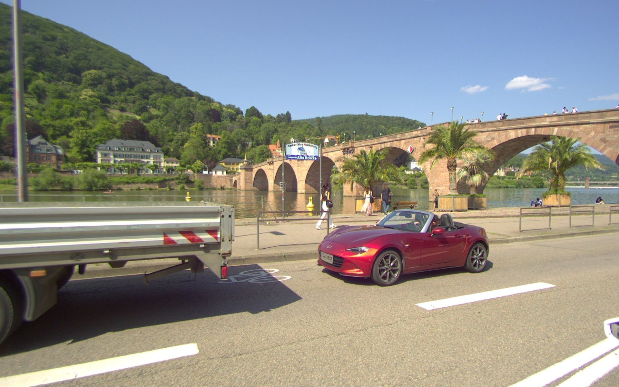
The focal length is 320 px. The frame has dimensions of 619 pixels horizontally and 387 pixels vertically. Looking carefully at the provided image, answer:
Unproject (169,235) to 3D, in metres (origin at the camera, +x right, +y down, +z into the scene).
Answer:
(-1.55, 0.42, 3.46)

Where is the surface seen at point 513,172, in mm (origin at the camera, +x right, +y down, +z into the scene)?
(16591, -1881, 26113)

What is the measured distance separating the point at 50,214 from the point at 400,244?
570 centimetres

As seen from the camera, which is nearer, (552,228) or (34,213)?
(34,213)

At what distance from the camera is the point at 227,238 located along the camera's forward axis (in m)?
3.73

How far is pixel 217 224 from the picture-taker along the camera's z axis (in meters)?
3.67

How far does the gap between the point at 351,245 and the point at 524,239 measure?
8.52 m

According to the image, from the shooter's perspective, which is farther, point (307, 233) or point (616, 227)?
point (616, 227)

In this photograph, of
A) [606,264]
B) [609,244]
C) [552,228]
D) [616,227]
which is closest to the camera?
[606,264]

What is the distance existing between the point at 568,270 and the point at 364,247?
446 centimetres

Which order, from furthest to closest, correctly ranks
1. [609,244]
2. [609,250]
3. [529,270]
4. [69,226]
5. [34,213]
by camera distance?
[609,244] > [609,250] > [529,270] > [34,213] > [69,226]

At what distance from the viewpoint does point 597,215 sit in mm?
18397

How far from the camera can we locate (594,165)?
23020 millimetres

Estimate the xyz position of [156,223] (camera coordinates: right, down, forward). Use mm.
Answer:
(-1641, 280, 3349)

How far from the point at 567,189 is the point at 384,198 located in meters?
17.8

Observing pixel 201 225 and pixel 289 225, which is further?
pixel 289 225

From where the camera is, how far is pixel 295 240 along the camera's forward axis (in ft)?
29.5

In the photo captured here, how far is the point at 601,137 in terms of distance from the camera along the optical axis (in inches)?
1368

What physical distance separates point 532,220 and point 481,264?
1112 cm

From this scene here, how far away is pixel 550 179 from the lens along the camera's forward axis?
24610mm

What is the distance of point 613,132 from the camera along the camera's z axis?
3395cm

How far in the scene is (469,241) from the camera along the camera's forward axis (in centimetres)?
632

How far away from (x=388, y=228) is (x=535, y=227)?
33.7 ft
